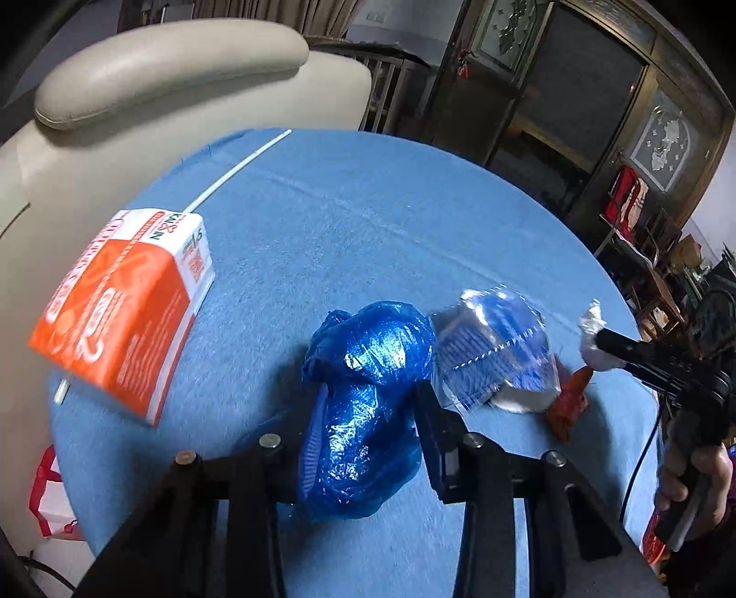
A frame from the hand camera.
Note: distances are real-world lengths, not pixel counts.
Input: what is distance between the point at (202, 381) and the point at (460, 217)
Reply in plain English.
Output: Taking depth into account, the point at (202, 381) and the point at (460, 217) are 36.8 centimeters apart.
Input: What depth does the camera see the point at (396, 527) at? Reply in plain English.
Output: From where the picture was taken, the point at (396, 527) is about 13.6 centimeters away.
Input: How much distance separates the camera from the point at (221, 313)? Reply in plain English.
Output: Seen from the camera, the point at (221, 313) lies at a depth of 19.8 centimeters.
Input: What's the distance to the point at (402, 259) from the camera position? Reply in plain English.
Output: Along the camera's viewing axis, the point at (402, 259) is 28.1 centimeters out.
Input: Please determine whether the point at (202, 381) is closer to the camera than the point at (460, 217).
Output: Yes.
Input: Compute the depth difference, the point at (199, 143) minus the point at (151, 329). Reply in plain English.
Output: Seen from the camera, the point at (199, 143) lies further off than the point at (151, 329) by about 23.5 centimeters.
